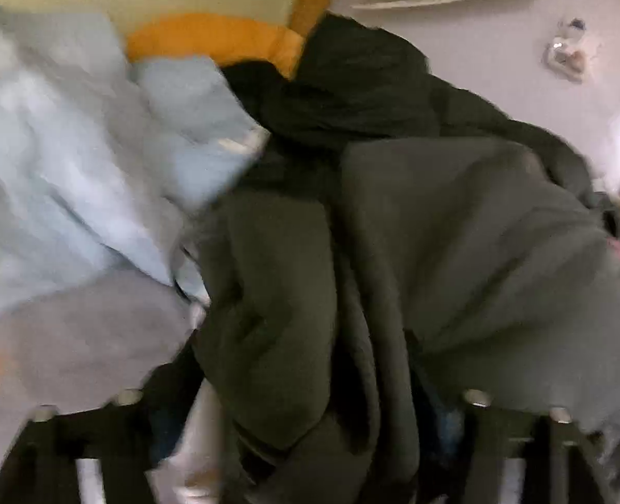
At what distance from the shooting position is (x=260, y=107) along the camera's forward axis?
1.524ft

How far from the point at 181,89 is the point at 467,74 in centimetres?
62.5

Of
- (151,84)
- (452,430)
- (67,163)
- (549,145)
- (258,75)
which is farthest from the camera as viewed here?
(258,75)

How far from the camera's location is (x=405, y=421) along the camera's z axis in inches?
3.19

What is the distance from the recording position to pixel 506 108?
0.562 m

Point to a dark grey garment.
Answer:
[455, 242]

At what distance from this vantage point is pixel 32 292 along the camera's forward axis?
0.194 metres

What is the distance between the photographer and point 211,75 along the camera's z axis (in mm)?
467

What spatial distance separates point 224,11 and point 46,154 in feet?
2.358

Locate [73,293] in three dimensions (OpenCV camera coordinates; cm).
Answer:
(-20.3, 3.6, 21.7)

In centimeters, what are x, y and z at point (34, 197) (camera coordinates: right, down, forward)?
(-26.3, -5.3, 21.6)

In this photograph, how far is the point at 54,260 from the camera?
0.221 meters

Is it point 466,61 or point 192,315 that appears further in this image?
point 466,61

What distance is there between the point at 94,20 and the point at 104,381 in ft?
1.686

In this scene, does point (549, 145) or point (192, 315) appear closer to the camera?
point (192, 315)

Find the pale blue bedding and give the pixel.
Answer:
(16, 154)

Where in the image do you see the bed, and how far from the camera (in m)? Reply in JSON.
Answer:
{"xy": [83, 335], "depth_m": 0.191}

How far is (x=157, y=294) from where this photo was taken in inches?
10.12

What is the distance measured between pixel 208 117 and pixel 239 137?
0.133 meters

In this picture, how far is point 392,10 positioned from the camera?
2.196 ft
